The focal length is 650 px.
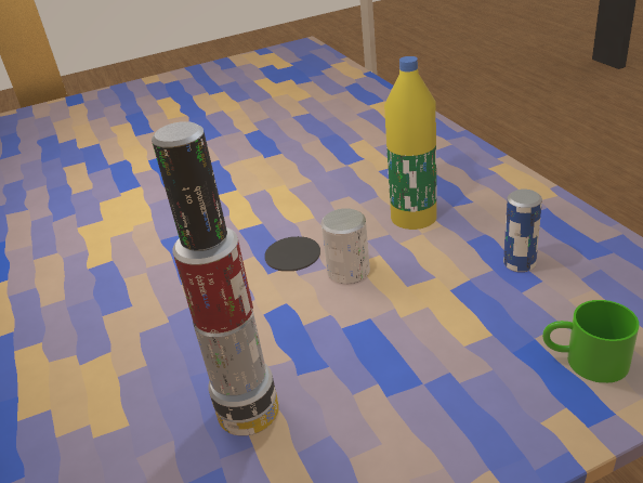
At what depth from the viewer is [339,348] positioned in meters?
0.980

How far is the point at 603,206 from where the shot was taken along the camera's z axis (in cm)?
273.6

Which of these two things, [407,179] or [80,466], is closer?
[80,466]

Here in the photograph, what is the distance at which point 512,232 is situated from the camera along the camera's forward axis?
1038 mm

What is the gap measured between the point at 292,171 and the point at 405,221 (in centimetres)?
34.8

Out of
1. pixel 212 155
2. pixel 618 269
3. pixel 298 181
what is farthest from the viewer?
pixel 212 155

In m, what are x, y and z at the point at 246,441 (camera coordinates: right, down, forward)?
(-0.099, 0.263, 0.858)

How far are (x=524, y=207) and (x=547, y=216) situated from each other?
0.744 feet

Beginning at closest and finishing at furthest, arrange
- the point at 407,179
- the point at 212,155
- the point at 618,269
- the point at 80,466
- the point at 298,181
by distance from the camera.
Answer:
the point at 80,466 → the point at 618,269 → the point at 407,179 → the point at 298,181 → the point at 212,155

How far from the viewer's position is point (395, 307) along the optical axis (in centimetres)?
104.2

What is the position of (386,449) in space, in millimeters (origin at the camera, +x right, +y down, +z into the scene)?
(83, 263, 823)

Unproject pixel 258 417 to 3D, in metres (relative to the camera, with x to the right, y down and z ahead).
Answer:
(-0.082, 0.229, 0.849)

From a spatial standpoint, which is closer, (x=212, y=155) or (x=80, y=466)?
(x=80, y=466)

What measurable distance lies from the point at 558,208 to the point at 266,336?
1.983ft

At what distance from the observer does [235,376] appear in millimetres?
807

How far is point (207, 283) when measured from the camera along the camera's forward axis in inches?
28.28

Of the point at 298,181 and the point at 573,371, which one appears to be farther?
the point at 298,181

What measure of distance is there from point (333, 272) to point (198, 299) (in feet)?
1.296

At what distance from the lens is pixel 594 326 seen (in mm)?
916

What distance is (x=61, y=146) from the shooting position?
5.581ft

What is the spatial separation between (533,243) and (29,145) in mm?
1333

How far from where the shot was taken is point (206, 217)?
27.17 inches

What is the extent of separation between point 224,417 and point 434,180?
1.900ft
